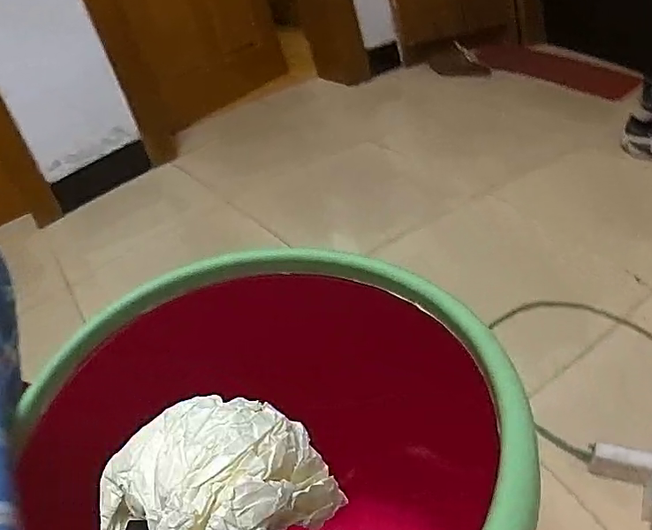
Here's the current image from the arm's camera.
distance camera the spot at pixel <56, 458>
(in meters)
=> Approximately 0.25 m.
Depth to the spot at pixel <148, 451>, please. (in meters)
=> Approximately 0.11 m.
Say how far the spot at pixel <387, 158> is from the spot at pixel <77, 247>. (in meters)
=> Approximately 0.95 m.
